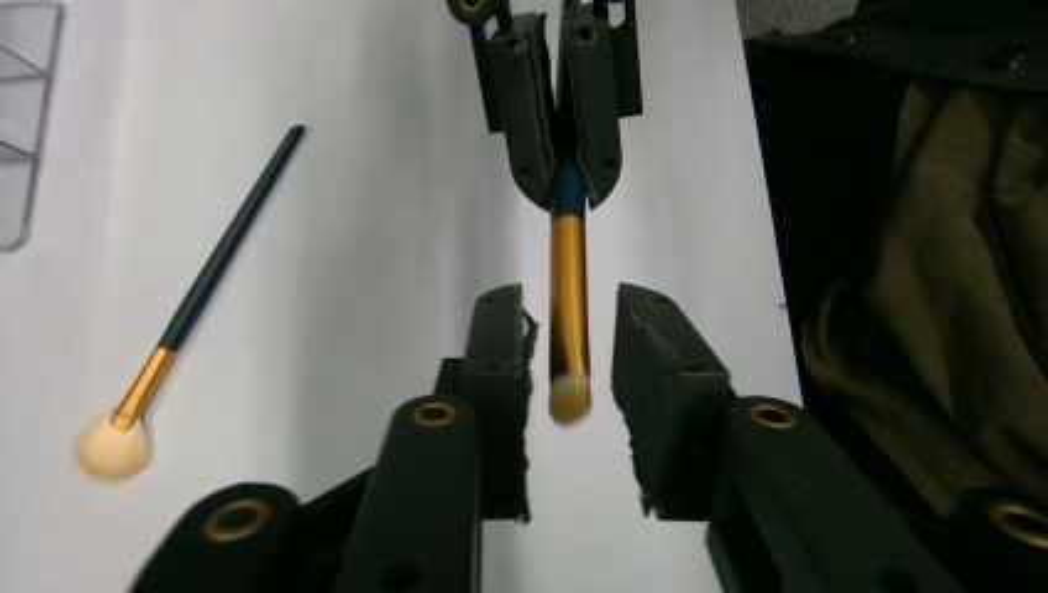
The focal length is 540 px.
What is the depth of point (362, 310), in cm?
21.9
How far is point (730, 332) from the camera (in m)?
0.206
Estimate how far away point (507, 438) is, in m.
0.078
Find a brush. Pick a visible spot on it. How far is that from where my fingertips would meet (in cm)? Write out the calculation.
Where the fingertips would meet: pixel (570, 332), depth ≈ 11.4 cm
Brush: pixel (569, 334), depth ≈ 9.5 cm
Forward = object depth - fingertip depth = 9.5 - 11.4 = -1.9 cm
Right of the fingertips ≈ -0.2 cm
Down from the fingertips ≈ -0.1 cm
Distance = sqrt(forward^2 + right^2 + down^2) = sqrt((-1.9)^2 + (-0.2)^2 + (-0.1)^2) = 1.9 cm
